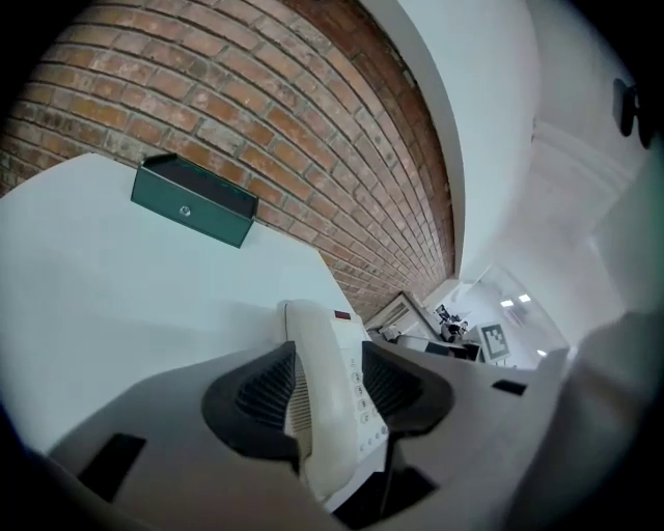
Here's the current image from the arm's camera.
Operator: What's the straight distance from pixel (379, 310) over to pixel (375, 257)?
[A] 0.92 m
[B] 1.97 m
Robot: [A]
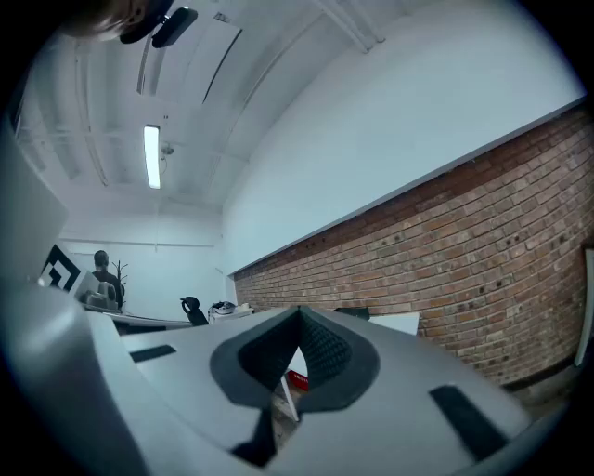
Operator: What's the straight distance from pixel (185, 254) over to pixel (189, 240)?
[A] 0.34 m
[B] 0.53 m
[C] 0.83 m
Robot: [A]
